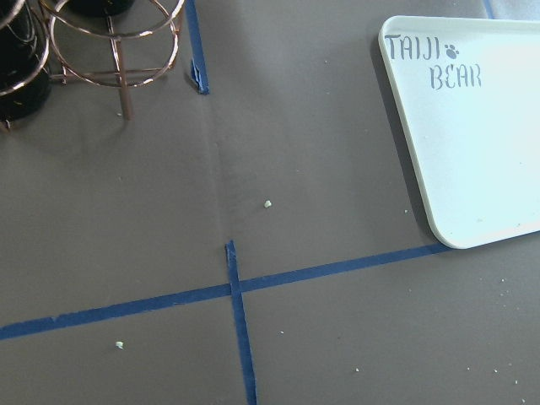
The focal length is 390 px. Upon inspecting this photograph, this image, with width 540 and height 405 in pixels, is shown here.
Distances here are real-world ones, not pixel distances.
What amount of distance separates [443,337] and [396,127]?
21.7 cm

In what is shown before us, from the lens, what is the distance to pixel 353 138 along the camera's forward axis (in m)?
0.398

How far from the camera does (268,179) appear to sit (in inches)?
14.09

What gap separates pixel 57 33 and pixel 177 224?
0.623 ft

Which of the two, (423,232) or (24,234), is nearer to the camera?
(24,234)

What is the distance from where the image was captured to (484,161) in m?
0.447

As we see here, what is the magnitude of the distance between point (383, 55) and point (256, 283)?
0.285 m

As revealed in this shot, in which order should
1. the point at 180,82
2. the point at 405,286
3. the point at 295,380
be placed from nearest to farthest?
1. the point at 295,380
2. the point at 180,82
3. the point at 405,286

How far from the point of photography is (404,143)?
41.8 centimetres

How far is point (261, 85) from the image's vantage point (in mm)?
377

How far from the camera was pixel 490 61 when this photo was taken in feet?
1.603

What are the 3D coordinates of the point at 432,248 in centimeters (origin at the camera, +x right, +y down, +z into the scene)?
(16.4, 4.4, 39.8)

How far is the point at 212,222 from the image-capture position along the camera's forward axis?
13.08 inches

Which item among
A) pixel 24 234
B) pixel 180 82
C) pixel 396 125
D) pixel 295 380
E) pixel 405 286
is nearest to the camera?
pixel 24 234

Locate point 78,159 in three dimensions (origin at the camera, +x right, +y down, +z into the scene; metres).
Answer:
(-0.152, -0.036, 0.310)

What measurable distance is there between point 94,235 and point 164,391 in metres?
0.129

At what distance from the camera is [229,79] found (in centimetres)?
36.8

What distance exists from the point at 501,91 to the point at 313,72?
0.255 m

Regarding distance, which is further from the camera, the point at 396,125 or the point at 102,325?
the point at 396,125

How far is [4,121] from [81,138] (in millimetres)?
54

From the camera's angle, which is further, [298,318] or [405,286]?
[405,286]

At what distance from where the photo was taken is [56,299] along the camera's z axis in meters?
0.283

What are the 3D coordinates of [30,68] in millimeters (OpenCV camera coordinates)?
(-159, -91, 260)
